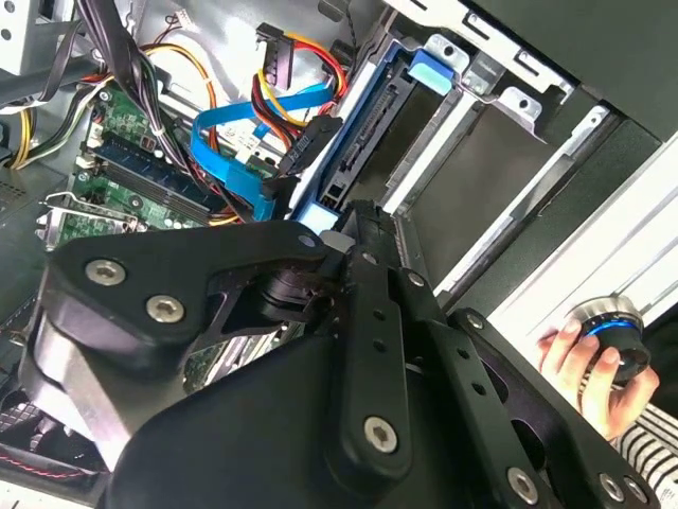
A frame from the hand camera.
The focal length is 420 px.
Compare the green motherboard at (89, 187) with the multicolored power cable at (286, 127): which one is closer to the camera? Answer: The multicolored power cable.
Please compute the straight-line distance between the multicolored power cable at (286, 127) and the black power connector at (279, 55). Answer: 1.4 in.
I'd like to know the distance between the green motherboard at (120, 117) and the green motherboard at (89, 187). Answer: 2.7 in.
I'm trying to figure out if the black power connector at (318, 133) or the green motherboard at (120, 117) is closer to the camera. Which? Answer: The black power connector.
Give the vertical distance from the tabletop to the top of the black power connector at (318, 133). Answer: 7.7 in.
